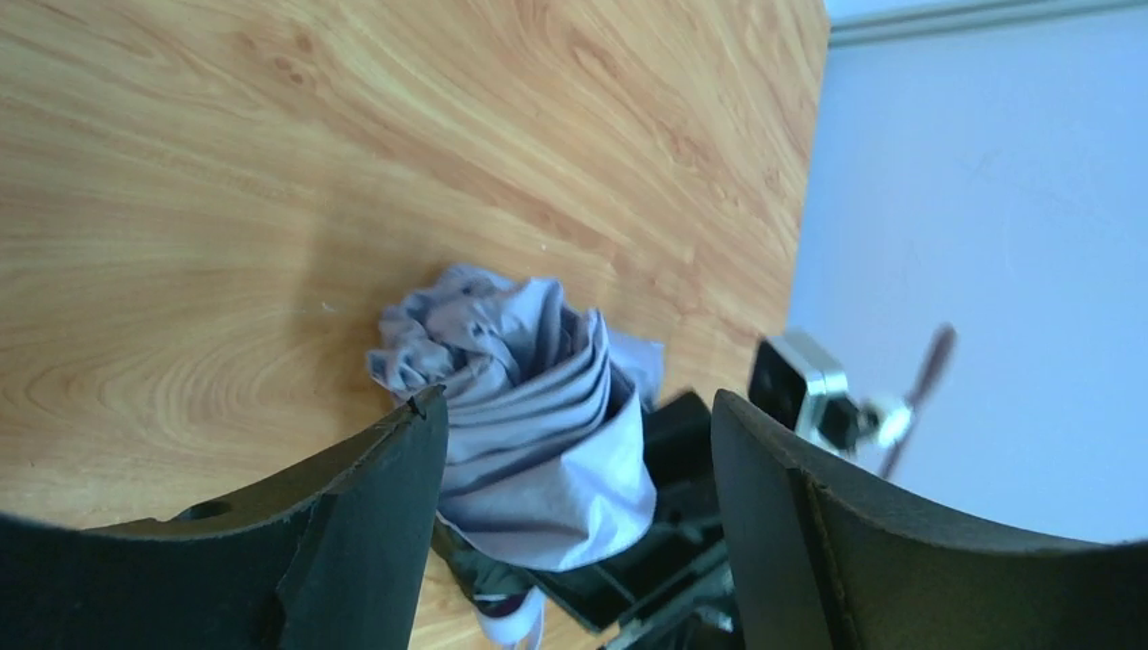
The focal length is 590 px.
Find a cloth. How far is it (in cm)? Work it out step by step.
Location: (551, 379)
Endpoints: (503, 561), (520, 284)
Apparent size = √((520 - 503)² + (561 - 284)²) = 278 px
Actual size ≈ 9.2 cm
Distance = focal length · actual size / apparent size = 590 · 9.2 / 278 = 19.5 cm
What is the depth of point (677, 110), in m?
0.418
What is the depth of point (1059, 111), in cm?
68.0
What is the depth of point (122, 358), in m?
0.152
